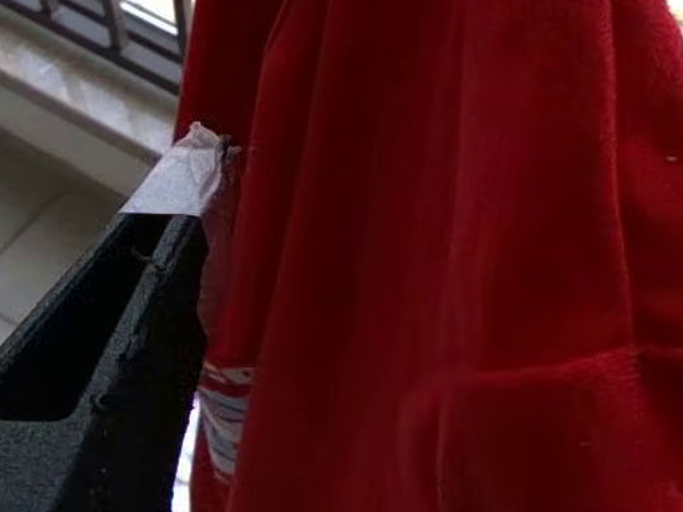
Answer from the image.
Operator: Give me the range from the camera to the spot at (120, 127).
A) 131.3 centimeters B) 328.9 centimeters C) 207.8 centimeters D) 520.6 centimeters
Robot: A) 131.3 centimeters
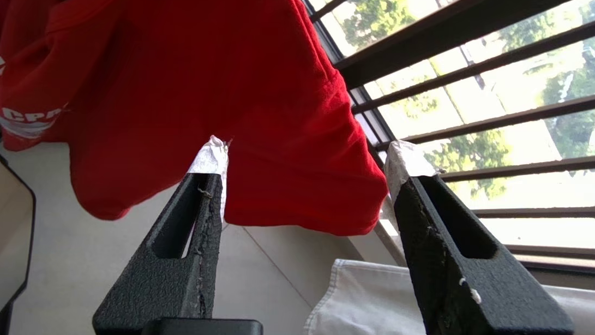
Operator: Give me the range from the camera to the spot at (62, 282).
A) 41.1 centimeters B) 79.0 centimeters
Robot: B) 79.0 centimeters
